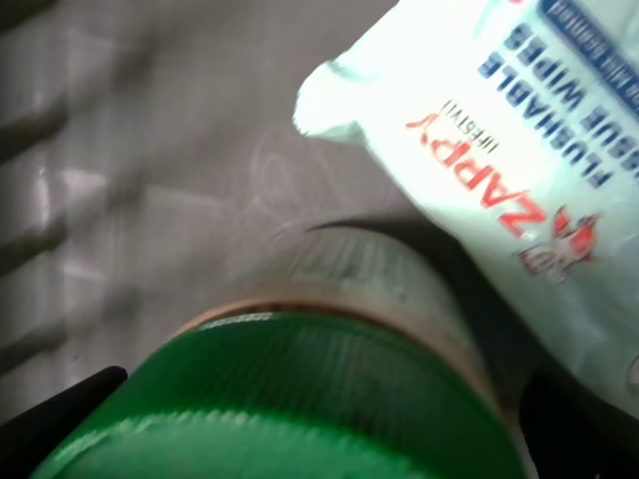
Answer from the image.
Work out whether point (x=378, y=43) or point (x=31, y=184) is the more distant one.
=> Point (x=31, y=184).
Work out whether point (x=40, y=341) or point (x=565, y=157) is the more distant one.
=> Point (x=40, y=341).
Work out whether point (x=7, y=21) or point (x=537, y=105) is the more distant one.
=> Point (x=7, y=21).
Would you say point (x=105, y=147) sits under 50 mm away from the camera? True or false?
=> False.
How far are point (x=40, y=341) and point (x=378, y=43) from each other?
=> 140 mm.
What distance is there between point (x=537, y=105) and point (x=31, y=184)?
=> 138 mm.
